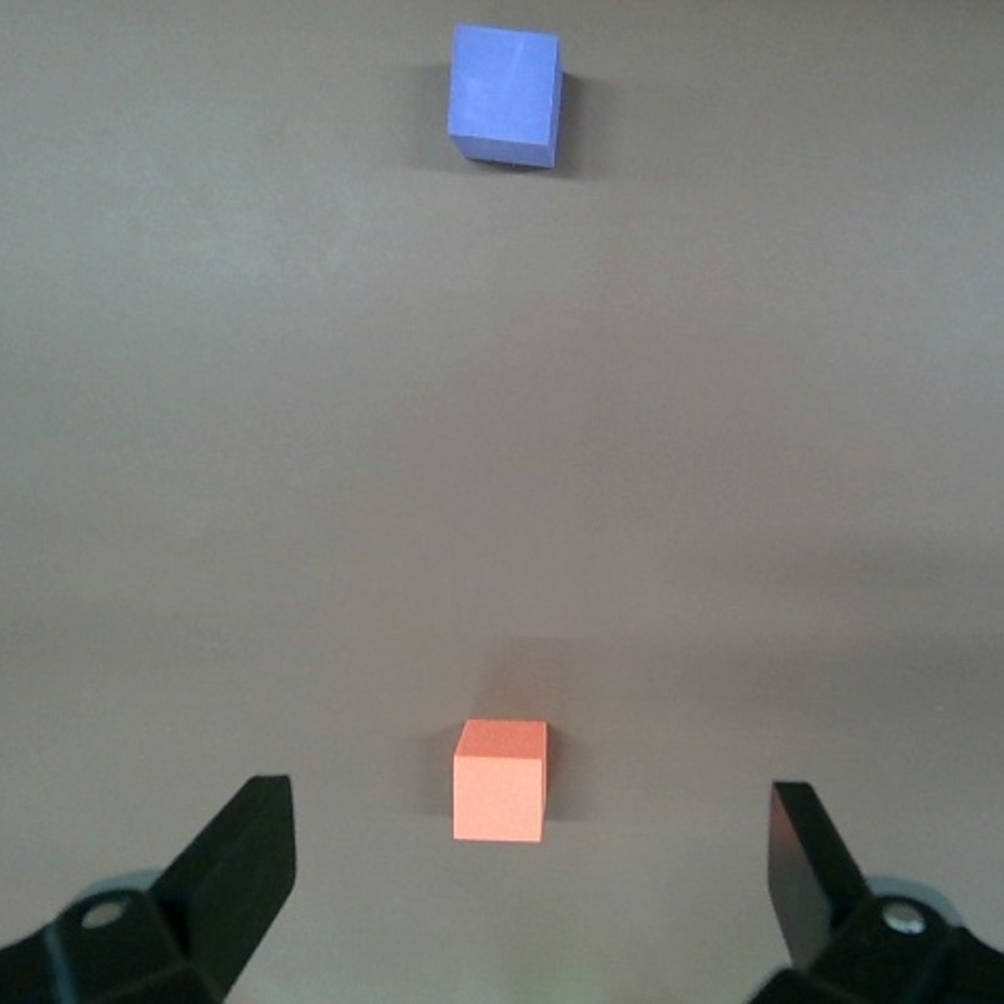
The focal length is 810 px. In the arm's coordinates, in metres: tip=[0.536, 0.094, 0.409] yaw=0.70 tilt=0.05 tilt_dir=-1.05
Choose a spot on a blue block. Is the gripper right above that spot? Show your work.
Blue block: pixel (507, 72)
Going straight down, the gripper lands at: (576, 496)
Offset right in the image ≈ -0.036 m
Offset up in the image ≈ 0.257 m
Image right, in the arm's axes = (cos(yaw), sin(yaw)) = (cos(0.70), sin(0.70)) = (0.765, 0.644)
Image up, in the arm's axes = (-sin(yaw), cos(yaw)) = (-0.644, 0.765)
Move = offset right × image right + offset up × image up = -0.036 × (0.765, 0.644) + 0.257 × (-0.644, 0.765) = (-0.193, 0.173) m
Goal = tip + move = (0.536, 0.094) + (-0.193, 0.173) = (0.343, 0.267) m
Length of the move = √((-0.193)² + 0.173²) = 0.259 m
Lined up (within 0.02 m)? 0.259 ≥ 0.02, so no
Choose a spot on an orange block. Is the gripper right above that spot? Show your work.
Orange block: pixel (500, 754)
Going straight down, the gripper lands at: (576, 496)
Offset right in the image ≈ -0.053 m
Offset up in the image ≈ -0.170 m
Image right, in the arm's axes = (cos(yaw), sin(yaw)) = (cos(0.70), sin(0.70)) = (0.765, 0.644)
Image up, in the arm's axes = (-sin(yaw), cos(yaw)) = (-0.644, 0.765)
Move = offset right × image right + offset up × image up = -0.053 × (0.765, 0.644) + (-0.170) × (-0.644, 0.765) = (0.069, -0.164) m
Goal = tip + move = (0.536, 0.094) + (0.069, -0.164) = (0.605, -0.070) m
Length of the move = √(0.069² + (-0.164)²) = 0.178 m
Lined up (within 0.02 m)? 0.178 ≥ 0.02, so no
